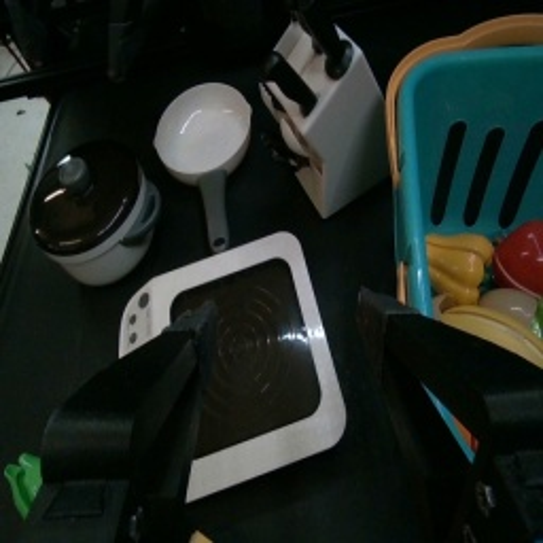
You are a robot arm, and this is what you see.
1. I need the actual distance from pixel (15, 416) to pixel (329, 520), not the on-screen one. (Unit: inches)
10.4
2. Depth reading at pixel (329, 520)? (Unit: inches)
8.8
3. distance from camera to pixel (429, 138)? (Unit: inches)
10.1
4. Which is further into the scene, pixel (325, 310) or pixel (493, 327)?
pixel (325, 310)
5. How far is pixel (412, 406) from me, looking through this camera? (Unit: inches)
4.5
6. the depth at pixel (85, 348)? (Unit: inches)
11.8
